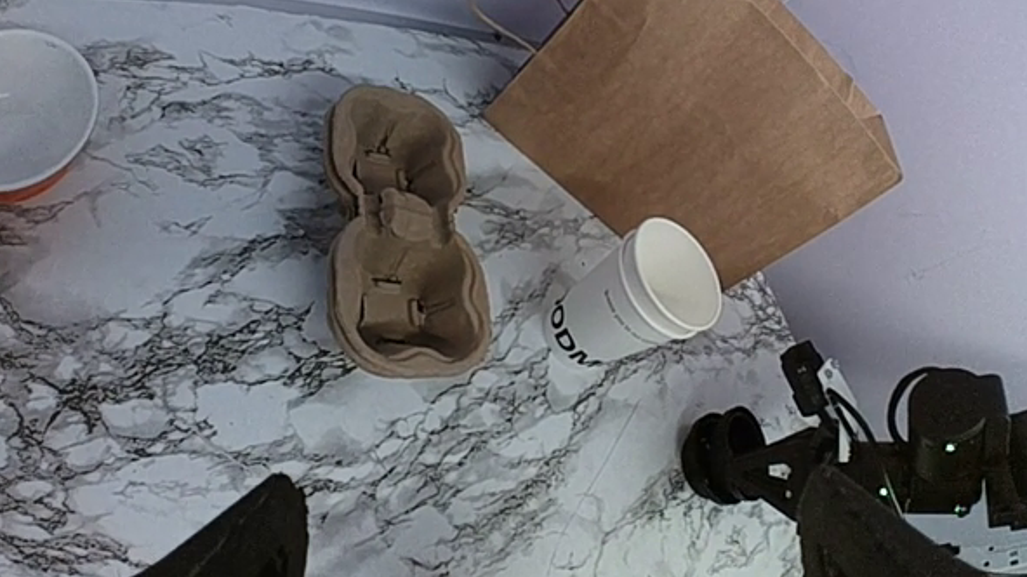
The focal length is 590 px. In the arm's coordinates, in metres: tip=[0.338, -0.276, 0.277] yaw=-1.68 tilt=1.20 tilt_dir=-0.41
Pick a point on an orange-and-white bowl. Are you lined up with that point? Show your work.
Orange-and-white bowl: pixel (39, 91)
Spot straight below the gripper: (260, 545)
Gap right in the image: about -0.219 m
Gap up in the image: about 0.208 m
Image right, in the arm's axes = (cos(yaw), sin(yaw)) = (cos(-1.68), sin(-1.68)) = (-0.109, -0.994)
Image up, in the arm's axes = (-sin(yaw), cos(yaw)) = (0.994, -0.109)
Move = gap right * image right + gap up * image up = -0.219 * (-0.109, -0.994) + 0.208 * (0.994, -0.109) = (0.231, 0.195) m
New position = tip + move = (0.338, -0.276) + (0.231, 0.195) = (0.569, -0.081) m
Length of the move = sqrt(0.231^2 + 0.195^2) = 0.302 m
Lined up (within 0.02 m)? 0.302 >= 0.02, so no
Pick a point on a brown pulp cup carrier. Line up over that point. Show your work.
Brown pulp cup carrier: pixel (409, 298)
Spot straight below the gripper: (260, 545)
Gap right in the image: about 0.069 m
Gap up in the image: about 0.181 m
Image right, in the arm's axes = (cos(yaw), sin(yaw)) = (cos(-1.68), sin(-1.68)) = (-0.109, -0.994)
Image up, in the arm's axes = (-sin(yaw), cos(yaw)) = (0.994, -0.109)
Move = gap right * image right + gap up * image up = 0.069 * (-0.109, -0.994) + 0.181 * (0.994, -0.109) = (0.172, -0.088) m
New position = tip + move = (0.338, -0.276) + (0.172, -0.088) = (0.510, -0.364) m
Length of the move = sqrt(0.172^2 + (-0.088)^2) = 0.193 m
Lined up to begin with (within 0.02 m)? 0.193 >= 0.02, so no
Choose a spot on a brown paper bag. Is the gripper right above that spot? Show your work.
Brown paper bag: pixel (680, 99)
Spot straight below the gripper: (260, 545)
Gap right in the image: about 0.224 m
Gap up in the image: about 0.357 m
Image right, in the arm's axes = (cos(yaw), sin(yaw)) = (cos(-1.68), sin(-1.68)) = (-0.109, -0.994)
Image up, in the arm's axes = (-sin(yaw), cos(yaw)) = (0.994, -0.109)
Move = gap right * image right + gap up * image up = 0.224 * (-0.109, -0.994) + 0.357 * (0.994, -0.109) = (0.330, -0.262) m
New position = tip + move = (0.338, -0.276) + (0.330, -0.262) = (0.668, -0.538) m
Length of the move = sqrt(0.330^2 + (-0.262)^2) = 0.421 m
Lined up (within 0.02 m)? 0.421 >= 0.02, so no
